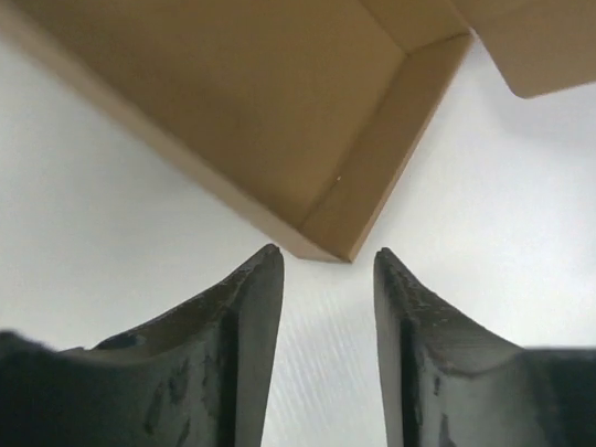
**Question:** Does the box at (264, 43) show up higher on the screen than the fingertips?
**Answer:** yes

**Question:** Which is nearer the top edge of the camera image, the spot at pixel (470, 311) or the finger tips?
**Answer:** the finger tips

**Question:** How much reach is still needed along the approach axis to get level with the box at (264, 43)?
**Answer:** approx. 19.7 centimeters

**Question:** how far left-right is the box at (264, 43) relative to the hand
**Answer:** left 5.0 centimeters

